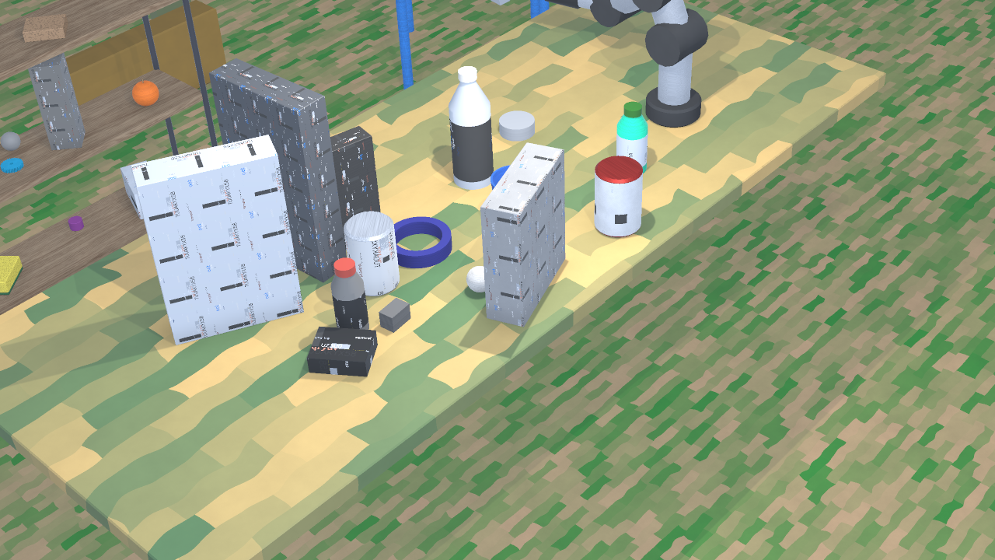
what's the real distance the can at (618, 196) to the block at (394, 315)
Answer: 1.3 feet
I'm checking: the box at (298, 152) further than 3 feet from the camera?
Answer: Yes
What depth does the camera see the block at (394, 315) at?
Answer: 6.4 feet
